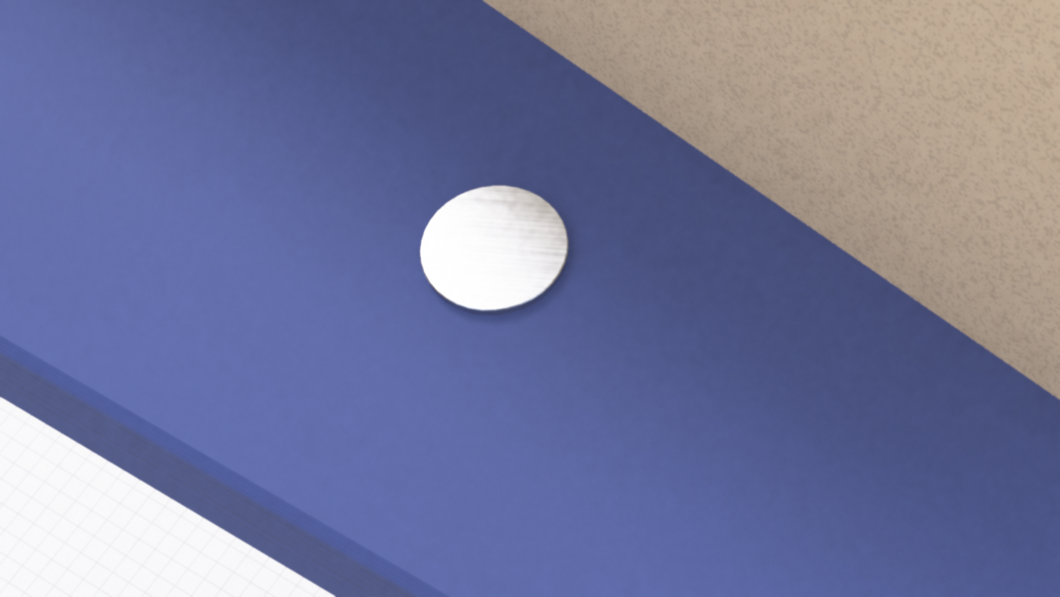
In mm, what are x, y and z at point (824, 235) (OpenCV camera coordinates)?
(51, -11, 358)

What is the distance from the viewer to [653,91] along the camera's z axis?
14.48 inches

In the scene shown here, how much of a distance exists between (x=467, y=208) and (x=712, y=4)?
0.200 feet

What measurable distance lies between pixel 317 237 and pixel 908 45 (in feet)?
0.385

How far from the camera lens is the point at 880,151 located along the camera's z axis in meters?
0.326

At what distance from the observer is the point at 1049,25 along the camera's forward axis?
0.272 meters

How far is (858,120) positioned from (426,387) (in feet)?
0.278

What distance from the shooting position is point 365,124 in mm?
380

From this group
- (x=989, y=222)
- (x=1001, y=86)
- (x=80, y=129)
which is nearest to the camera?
(x=1001, y=86)

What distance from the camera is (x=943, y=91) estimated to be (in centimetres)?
30.1

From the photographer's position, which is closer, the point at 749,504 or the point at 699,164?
the point at 749,504

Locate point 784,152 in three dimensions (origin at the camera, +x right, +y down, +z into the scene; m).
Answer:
(0.043, -0.024, 0.348)

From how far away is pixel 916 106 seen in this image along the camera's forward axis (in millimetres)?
309

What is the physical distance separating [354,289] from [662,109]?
6.3 centimetres

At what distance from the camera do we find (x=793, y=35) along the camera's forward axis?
0.321 meters

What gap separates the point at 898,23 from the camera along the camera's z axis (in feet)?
0.976

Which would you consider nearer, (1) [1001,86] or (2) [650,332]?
(1) [1001,86]

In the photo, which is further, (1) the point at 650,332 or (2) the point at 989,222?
(1) the point at 650,332

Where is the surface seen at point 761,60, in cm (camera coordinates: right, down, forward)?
(3.7, -3.8, 33.3)

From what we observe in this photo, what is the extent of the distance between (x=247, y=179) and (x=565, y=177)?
58 millimetres

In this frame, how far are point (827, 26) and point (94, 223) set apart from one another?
140mm

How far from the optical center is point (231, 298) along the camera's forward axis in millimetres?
363

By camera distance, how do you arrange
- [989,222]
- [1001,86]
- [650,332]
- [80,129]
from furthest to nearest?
[80,129] > [650,332] > [989,222] > [1001,86]
